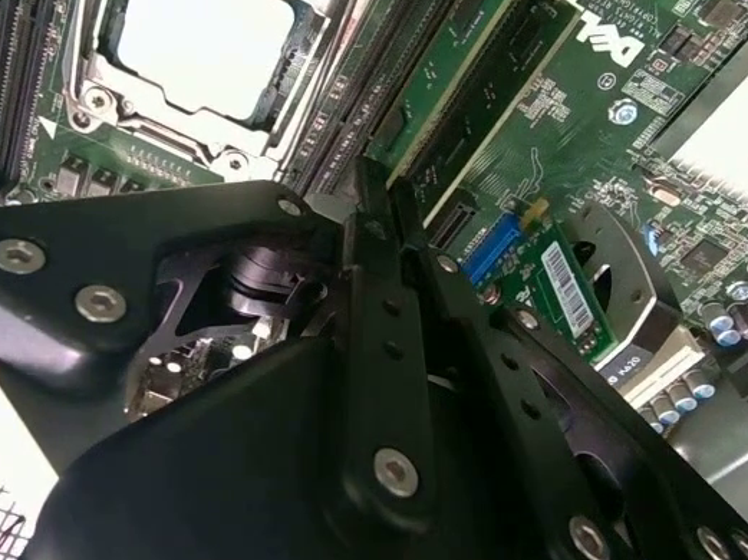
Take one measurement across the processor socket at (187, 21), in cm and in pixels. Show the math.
True size ≈ 7.9 cm
Edge pixels: (79, 5), (349, 45)
Size in the image = √((349 − 79)² + (45 − 5)²) = 273 px
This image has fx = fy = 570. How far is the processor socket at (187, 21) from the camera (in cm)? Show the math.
Distance from the camera = focal length × true size / size in the image = 570 × 7.9 / 273 = 16.5 cm
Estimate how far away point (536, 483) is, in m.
0.071
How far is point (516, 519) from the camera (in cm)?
7.0
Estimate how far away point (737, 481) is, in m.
0.212
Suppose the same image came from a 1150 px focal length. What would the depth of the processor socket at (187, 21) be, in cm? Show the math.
Distance from the camera = focal length × true size / size in the image = 1150 × 7.9 / 273 = 33.3 cm
